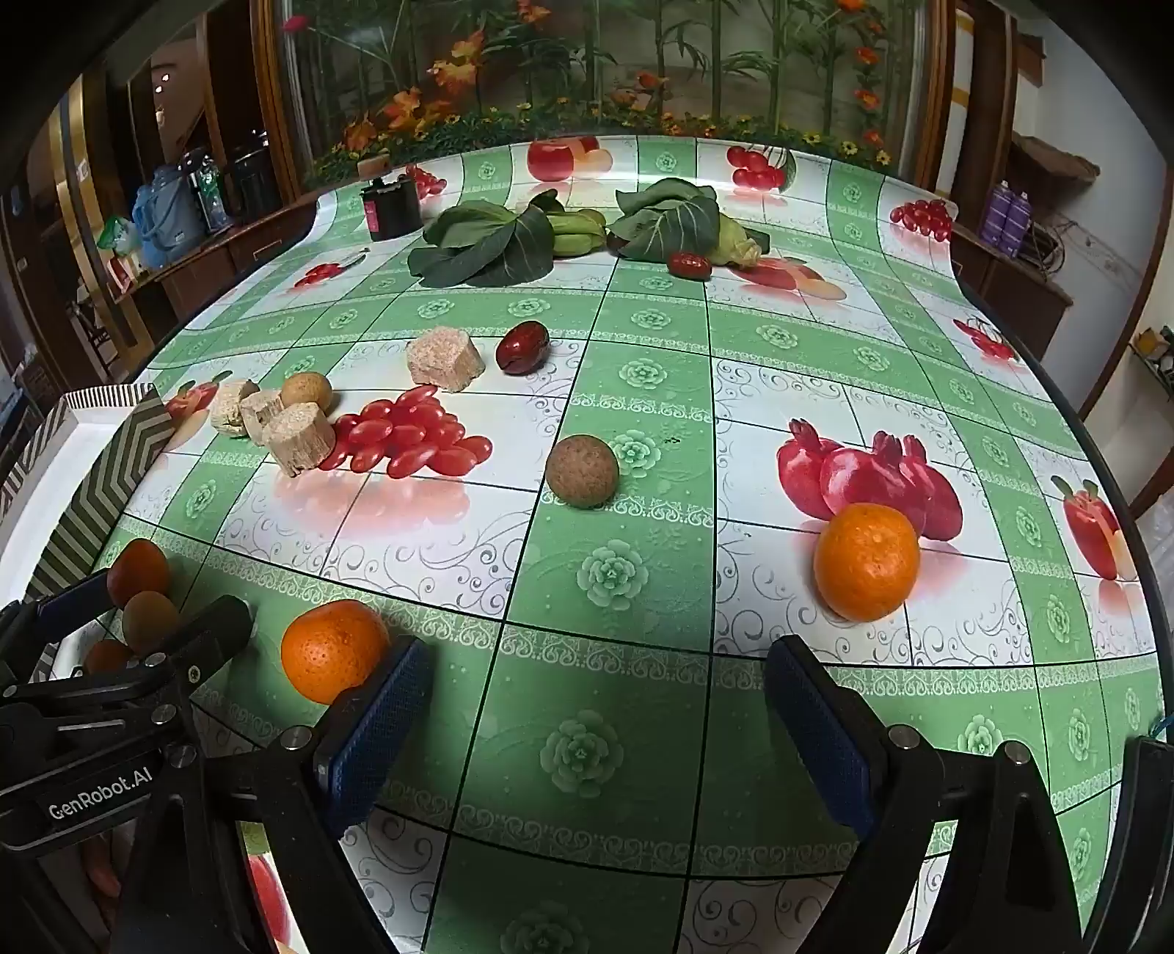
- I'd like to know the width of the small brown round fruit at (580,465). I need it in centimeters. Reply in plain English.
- To fit around the small brown round fruit at (580,465), the fingers should spread 2.3cm.
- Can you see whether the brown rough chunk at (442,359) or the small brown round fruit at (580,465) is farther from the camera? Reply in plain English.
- When the brown rough chunk at (442,359) and the small brown round fruit at (580,465) are compared by camera distance, the farther is the brown rough chunk.
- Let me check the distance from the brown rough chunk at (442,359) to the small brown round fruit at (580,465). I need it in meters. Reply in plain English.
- Going straight from the brown rough chunk at (442,359) to the small brown round fruit at (580,465) covers 0.090m.
